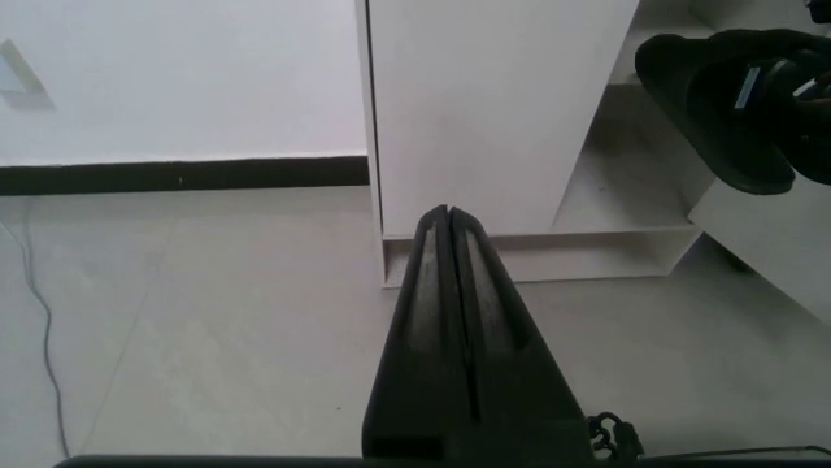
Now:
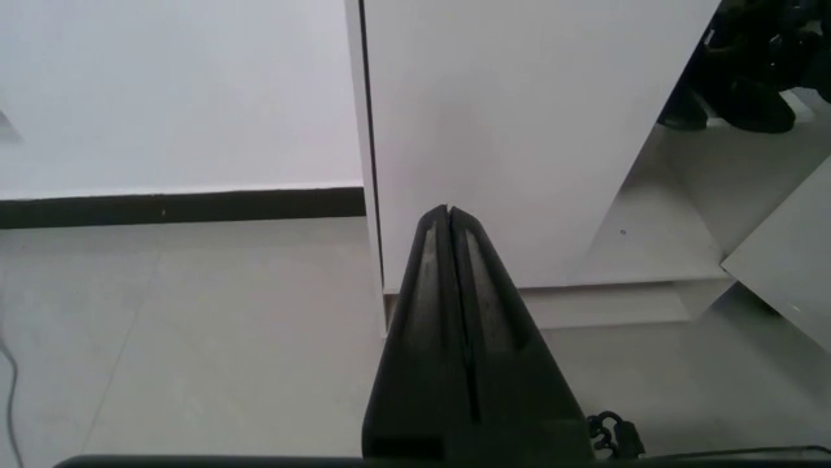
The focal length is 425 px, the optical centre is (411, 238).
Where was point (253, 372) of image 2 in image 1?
[266, 318]
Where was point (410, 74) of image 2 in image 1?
[408, 25]
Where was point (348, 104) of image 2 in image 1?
[352, 75]
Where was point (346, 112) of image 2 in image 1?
[349, 83]
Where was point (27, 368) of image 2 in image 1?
[61, 314]
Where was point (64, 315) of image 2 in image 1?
[91, 270]
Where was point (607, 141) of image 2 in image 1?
[574, 88]
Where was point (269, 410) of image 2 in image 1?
[280, 349]
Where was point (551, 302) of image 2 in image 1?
[536, 257]
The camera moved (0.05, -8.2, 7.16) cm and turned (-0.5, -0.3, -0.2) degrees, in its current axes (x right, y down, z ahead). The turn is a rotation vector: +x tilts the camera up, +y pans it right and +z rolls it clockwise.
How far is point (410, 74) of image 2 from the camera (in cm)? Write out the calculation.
Same point in image 1: (408, 25)
Lens distortion: small
Corrected for the turn = (408, 25) rotated by (0.5, 0.3, 0.2) degrees = (411, 20)
Disparity in y = 20 - 74 = -54 px
Pixels from centre = 20 - 238 = -218 px
Depth = (focal length * move down - pixels from centre * move ahead) / disparity = (425 * (-8.2) - (-218) * 7.16) / (-54) = (-3485 - (-1560.88)) / (-54) = -1924.12 / (-54) = 35.6 cm
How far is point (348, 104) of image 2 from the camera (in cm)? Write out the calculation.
Same point in image 1: (352, 75)
Lens distortion: small
Corrected for the turn = (352, 75) rotated by (0.5, 0.3, 0.2) degrees = (355, 71)
Disparity in y = 71 - 104 = -33 px
Pixels from centre = 71 - 238 = -167 px
Depth = (focal length * move down - pixels from centre * move ahead) / disparity = (425 * (-8.2) - (-167) * 7.16) / (-33) = (-3485 - (-1195.72)) / (-33) = -2289.28 / (-33) = 69.4 cm
